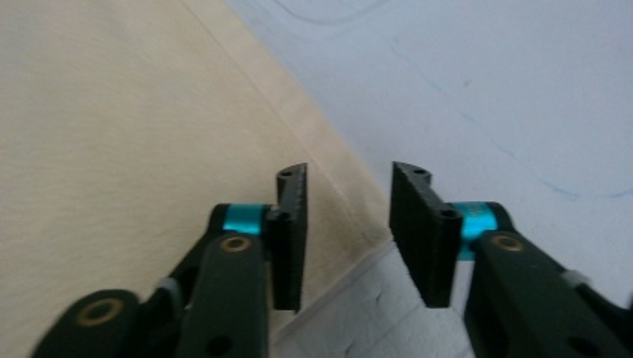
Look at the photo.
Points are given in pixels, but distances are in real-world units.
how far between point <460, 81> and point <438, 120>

Around 2.4 cm

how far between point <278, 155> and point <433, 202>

Around 6.2 cm

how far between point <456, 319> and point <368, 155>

Around 6.7 cm

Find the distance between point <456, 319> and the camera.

Around 11.0 cm

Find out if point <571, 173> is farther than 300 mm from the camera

No

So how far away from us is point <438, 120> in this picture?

Around 13.9 cm

